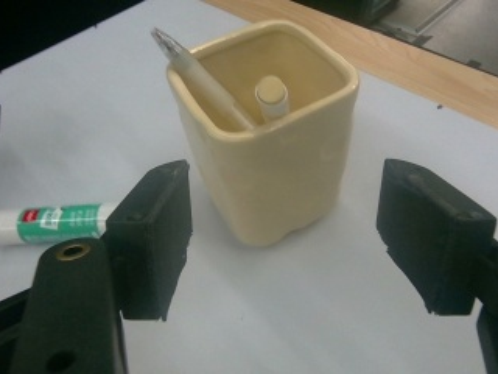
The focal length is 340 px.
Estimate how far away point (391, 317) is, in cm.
19.9
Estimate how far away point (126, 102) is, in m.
0.34
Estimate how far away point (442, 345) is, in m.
0.19
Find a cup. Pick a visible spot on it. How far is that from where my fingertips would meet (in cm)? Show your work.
Where the fingertips would meet: at (287, 206), depth: about 11.2 cm
Cup: at (274, 141), depth: about 15.0 cm
Forward = object depth - fingertip depth = 15.0 - 11.2 = 3.8 cm
Right of the fingertips: about -0.3 cm
Down from the fingertips: about -2.7 cm
Distance = sqrt(forward^2 + right^2 + down^2) = sqrt(3.8^2 + (-0.3)^2 + (-2.7)^2) = 4.7 cm
